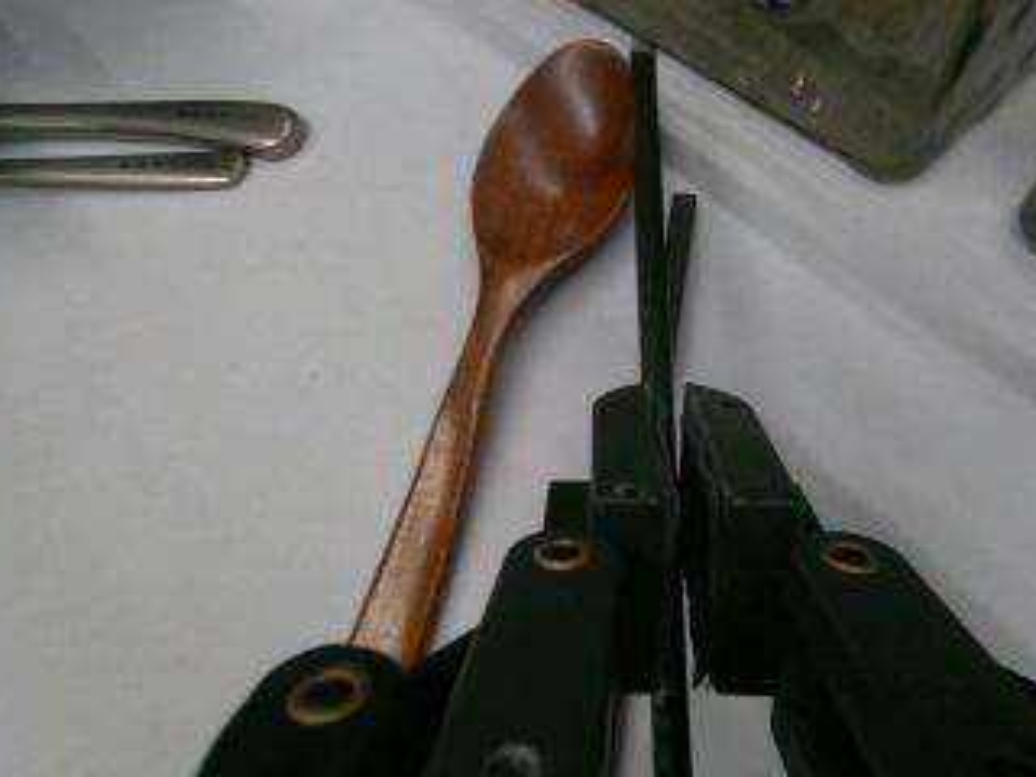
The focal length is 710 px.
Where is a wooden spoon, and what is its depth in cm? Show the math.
Location: (555, 166)
Endpoints: (376, 570), (610, 50)
Apparent span = √((610 − 376)² + (570 − 50)²) = 570 px
Physical span ≈ 13.5 cm
Depth = focal length × physical span / apparent span = 710 × 13.5 / 570 = 16.8 cm
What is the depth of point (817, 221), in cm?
16.9
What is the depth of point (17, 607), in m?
0.153
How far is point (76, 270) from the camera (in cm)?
19.8
